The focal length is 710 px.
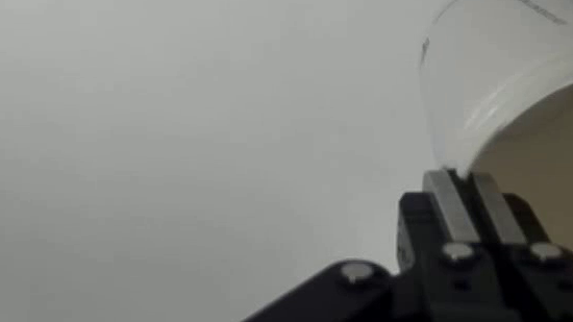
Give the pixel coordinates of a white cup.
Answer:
(517, 46)

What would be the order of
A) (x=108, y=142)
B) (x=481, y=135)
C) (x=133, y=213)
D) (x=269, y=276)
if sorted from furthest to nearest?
(x=269, y=276)
(x=133, y=213)
(x=108, y=142)
(x=481, y=135)

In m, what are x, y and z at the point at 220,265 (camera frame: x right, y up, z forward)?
(-0.034, -0.053, 0.371)

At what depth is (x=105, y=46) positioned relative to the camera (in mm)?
305

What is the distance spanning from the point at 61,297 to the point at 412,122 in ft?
0.660

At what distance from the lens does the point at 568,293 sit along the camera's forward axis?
4.48 inches

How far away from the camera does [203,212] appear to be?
0.353m

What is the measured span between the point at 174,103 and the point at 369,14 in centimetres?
9.5

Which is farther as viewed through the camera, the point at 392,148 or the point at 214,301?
the point at 214,301

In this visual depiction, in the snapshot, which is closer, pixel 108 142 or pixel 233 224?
pixel 108 142

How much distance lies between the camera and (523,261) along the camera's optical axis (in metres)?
0.125

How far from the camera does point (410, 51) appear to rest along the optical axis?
313mm

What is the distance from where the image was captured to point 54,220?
35.2 cm

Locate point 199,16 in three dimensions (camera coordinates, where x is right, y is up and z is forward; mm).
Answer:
(-36, 61, 300)

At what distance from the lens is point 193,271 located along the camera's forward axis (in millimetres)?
373

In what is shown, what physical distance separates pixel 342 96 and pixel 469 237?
7.67 inches

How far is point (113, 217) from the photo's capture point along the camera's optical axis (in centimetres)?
35.2

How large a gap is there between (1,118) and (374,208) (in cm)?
17.9
